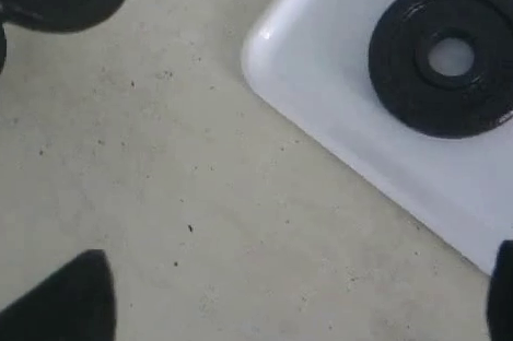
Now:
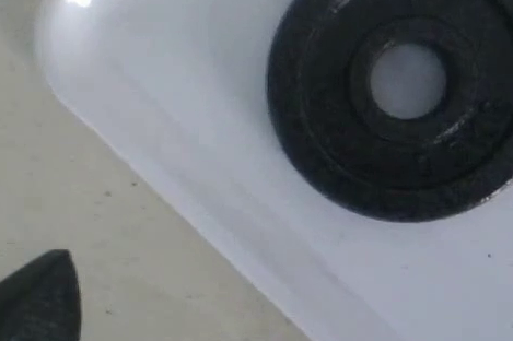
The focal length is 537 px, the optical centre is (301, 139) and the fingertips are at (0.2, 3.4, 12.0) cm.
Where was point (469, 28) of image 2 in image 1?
[482, 23]
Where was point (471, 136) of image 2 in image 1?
[492, 81]
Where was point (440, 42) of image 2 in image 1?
[466, 33]
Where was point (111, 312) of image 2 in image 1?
[288, 221]
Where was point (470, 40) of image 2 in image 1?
[484, 29]
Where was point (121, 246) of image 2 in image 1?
[292, 179]
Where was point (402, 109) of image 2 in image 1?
[450, 71]
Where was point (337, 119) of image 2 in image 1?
[410, 79]
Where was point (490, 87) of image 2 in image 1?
[499, 53]
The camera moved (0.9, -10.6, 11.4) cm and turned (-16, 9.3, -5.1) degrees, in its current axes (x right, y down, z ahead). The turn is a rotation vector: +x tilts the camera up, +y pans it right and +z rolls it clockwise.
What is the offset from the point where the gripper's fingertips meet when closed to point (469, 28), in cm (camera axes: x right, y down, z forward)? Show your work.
Same point in image 1: (482, 23)
Lens distortion: small
Without the rotation = (482, 23) rotated by (16, -9.3, 5.1) degrees = (419, -125)
Disparity in y = -125 - 28 = -153 px
Pixels from centre = -125 - 139 = -264 px
Depth = (focal length * move down - pixels from centre * move ahead) / disparity = (537 * (-10.6) - (-264) * 11.4) / (-153) = (-5692.2 - (-3009.6)) / (-153) = -2682.6 / (-153) = 17.5 cm
Right of the camera = (x - centre x) * depth / focal length = (469 - 301) * 17.5 / 537 = 5.5 cm
Down from the camera = (y - centre y) * depth / focal length = (28 - 139) * 17.5 / 537 = -3.6 cm
Offset = (right, down, depth) - fingertips = (5.5, -3.6, 17.5) - (0.2, 3.4, 12.0) = (5.3, -7.0, 5.5) cm
Between the fingers? no
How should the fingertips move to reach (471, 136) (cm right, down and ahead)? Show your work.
Same point in image 1: (492, 81)
Lens distortion: small
Without the rotation = (492, 81) rotated by (16, -9.3, 5.1) degrees = (418, -59)
Disparity in y = -59 - 136 = -195 px
Pixels from centre = -59 - 139 = -198 px
Depth = (focal length * move down - pixels from centre * move ahead) / disparity = (537 * (-10.6) - (-198) * 11.4) / (-195) = (-5692.2 - (-2257.2)) / (-195) = -3435 / (-195) = 17.6 cm
Right of the camera = (x - centre x) * depth / focal length = (471 - 301) * 17.6 / 537 = 5.6 cm
Down from the camera = (y - centre y) * depth / focal length = (136 - 139) * 17.6 / 537 = -0.1 cm
Offset = (right, down, depth) - fingertips = (5.6, -0.1, 17.6) - (0.2, 3.4, 12.0) = (5.4, -3.5, 5.6) cm
Between the fingers? no
